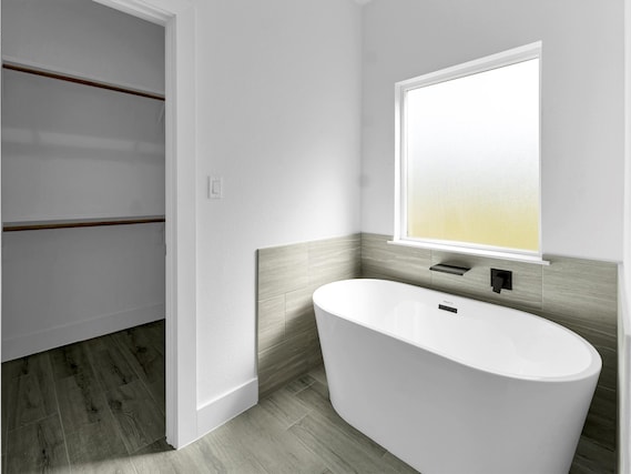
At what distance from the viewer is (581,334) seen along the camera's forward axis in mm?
1774

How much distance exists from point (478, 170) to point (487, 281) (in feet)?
2.47

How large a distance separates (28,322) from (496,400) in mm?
3163

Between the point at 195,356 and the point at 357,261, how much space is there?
4.95 feet

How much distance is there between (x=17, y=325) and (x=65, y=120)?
1618mm

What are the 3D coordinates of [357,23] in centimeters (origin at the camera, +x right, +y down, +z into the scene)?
(34, -172, 269)

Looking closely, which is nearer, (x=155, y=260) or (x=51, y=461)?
(x=51, y=461)

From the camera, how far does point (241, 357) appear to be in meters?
1.99

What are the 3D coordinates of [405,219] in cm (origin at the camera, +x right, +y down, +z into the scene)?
(72, -14, 266)

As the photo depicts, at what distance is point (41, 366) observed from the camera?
94.1 inches

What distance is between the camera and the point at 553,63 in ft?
5.89

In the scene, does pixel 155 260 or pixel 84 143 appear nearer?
pixel 84 143

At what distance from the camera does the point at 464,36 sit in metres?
2.14

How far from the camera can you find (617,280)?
166cm

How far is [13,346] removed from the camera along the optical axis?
248 centimetres

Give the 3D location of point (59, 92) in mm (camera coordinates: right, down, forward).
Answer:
(-1996, -1123, 2583)

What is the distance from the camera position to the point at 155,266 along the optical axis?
10.8ft

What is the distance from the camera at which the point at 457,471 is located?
140 centimetres

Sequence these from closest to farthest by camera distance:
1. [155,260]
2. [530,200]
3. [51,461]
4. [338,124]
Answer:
[51,461] < [530,200] < [338,124] < [155,260]

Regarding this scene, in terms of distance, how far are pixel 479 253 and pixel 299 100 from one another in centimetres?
155

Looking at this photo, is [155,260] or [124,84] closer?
[124,84]

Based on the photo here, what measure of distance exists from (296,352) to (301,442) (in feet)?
2.11

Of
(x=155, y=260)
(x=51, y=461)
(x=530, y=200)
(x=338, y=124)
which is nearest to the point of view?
(x=51, y=461)
